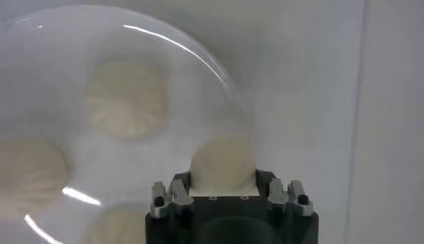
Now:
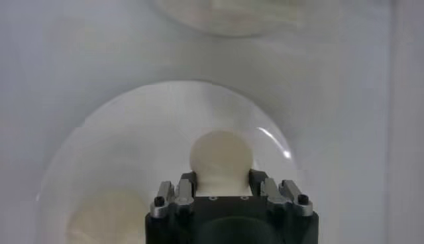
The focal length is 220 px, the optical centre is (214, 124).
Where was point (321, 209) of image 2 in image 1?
[284, 169]
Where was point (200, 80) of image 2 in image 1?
[134, 11]
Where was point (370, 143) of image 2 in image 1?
[342, 97]
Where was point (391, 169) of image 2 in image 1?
[364, 126]
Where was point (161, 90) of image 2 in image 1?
[74, 14]
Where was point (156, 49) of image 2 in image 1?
out of view
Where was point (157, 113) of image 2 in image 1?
[73, 45]
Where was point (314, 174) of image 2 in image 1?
[276, 129]
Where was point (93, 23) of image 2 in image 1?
out of view
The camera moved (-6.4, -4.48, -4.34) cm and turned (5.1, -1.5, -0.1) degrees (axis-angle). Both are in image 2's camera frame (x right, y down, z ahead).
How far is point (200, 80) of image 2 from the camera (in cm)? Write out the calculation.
Match in image 1: (134, 11)
Lens distortion: small
Corrected for the turn = (134, 11) rotated by (-5.1, 1.5, 0.1) degrees = (144, 35)
Disparity in x = 144 - 200 = -56 px
Pixels from centre = 144 - 214 = -70 px
Depth = (focal length · move right - pixels from centre · move ahead) / disparity = (220 · (-6.4) - (-70) · (-4.34)) / (-56) = (-1408 - 303.8) / (-56) = -1711.8 / (-56) = 30.6 cm
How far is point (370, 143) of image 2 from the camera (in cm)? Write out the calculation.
Match in image 1: (342, 97)
Lens distortion: small
Corrected for the turn = (342, 97) rotated by (-5.1, 1.5, 0.1) degrees = (349, 117)
Disparity in y = 117 - 143 = -26 px
Pixels from centre = 117 - 124 = -7 px
Depth = (focal length · move down - pixels from centre · move ahead) / disparity = (220 · (-4.48) - (-7) · (-4.34)) / (-26) = (-985.6 - 30.38) / (-26) = -1015.98 / (-26) = 39.1 cm
